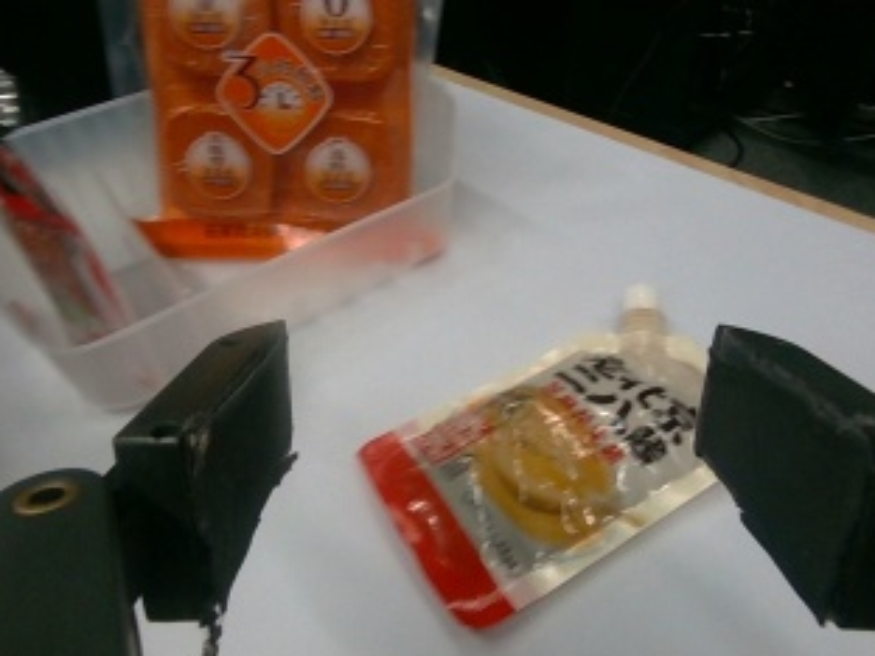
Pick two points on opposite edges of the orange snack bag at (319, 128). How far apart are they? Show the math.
Real size ≈ 14.1 cm
Endpoints: (158, 128), (410, 128)
Size in pixels = 410 − 158 = 252 px
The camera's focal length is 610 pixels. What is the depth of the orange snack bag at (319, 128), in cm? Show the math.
Depth = focal length × real size / size in pixels = 610 × 14.1 / 252 = 34.1 cm
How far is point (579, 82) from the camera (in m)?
1.498
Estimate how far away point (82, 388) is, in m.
0.274
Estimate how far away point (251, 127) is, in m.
0.336
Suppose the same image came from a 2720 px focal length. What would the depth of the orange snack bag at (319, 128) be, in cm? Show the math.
Depth = focal length × real size / size in pixels = 2720 × 14.1 / 252 = 152.2 cm
